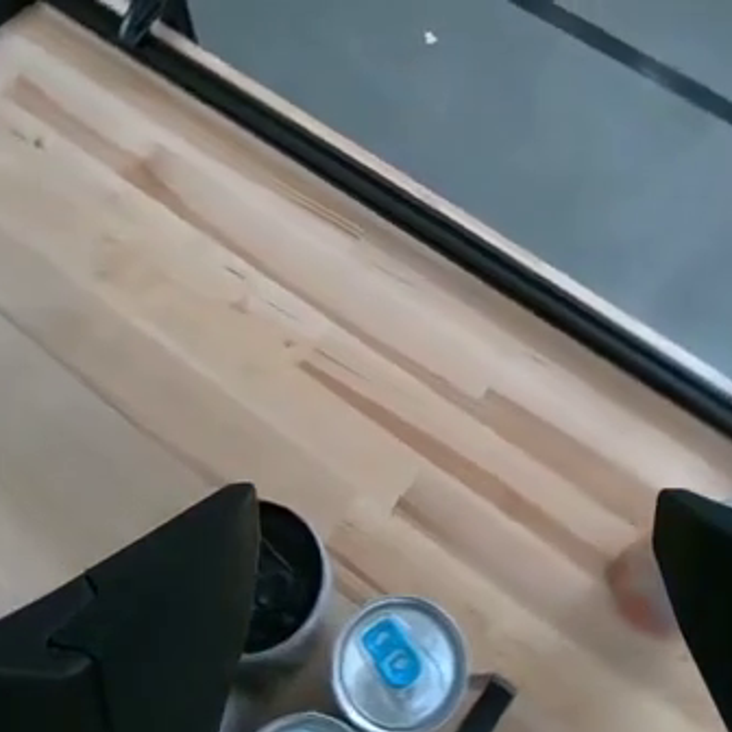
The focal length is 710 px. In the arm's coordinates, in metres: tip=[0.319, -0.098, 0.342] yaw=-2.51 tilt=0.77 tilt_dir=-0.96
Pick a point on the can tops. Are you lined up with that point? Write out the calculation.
Can tops: at (395, 654)
Going straight down, the gripper lands at: (423, 621)
Gap right in the picture ≈ -0.010 m
Gap up in the picture ≈ -0.011 m
Picture right, in the arm's axes = (cos(yaw), sin(yaw)) = (cos(-2.51), sin(-2.51)) = (-0.807, -0.590)
Picture up, in the arm's axes = (-sin(yaw), cos(yaw)) = (0.590, -0.807)
Move = gap right × picture right + gap up × picture up = -0.010 × (-0.807, -0.590) + (-0.011) × (0.590, -0.807) = (0.002, 0.015) m
Target = tip + move = (0.319, -0.098) + (0.002, 0.015) = (0.321, -0.083) m
Distance to move = √(0.002² + 0.015²) = 0.015 m
Lined up (within 0.02 m)? 0.015 < 0.02, so yes
